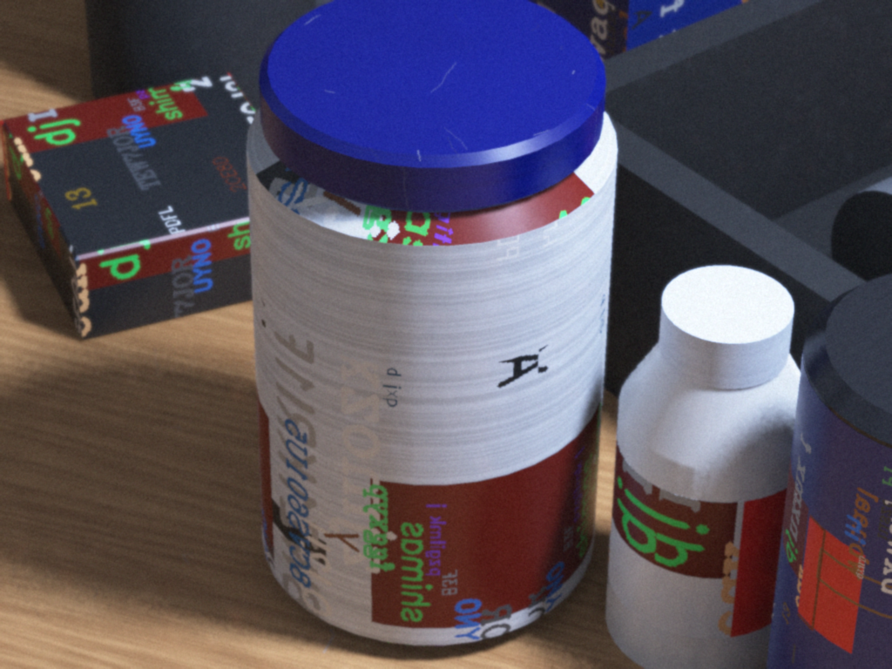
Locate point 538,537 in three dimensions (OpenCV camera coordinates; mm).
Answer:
(22, 49, 636)

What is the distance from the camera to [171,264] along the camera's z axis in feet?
2.45

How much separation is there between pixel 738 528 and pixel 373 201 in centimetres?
11.9

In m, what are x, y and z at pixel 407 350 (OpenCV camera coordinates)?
(-0.009, 0.004, 0.591)

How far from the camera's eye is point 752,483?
1.990 feet

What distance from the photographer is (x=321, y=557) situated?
0.64 metres

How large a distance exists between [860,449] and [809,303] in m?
0.12

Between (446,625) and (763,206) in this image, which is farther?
(763,206)

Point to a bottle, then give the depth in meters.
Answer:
(704, 476), 0.605 meters

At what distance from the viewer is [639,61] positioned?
73.3 centimetres

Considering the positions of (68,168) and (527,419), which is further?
(68,168)

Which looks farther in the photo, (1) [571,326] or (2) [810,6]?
(2) [810,6]

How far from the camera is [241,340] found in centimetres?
75.3

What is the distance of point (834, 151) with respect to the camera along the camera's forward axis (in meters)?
0.80

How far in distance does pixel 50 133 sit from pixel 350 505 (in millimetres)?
212

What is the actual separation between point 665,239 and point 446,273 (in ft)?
0.41

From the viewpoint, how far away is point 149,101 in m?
0.80

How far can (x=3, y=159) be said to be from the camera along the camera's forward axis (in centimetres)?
82.7
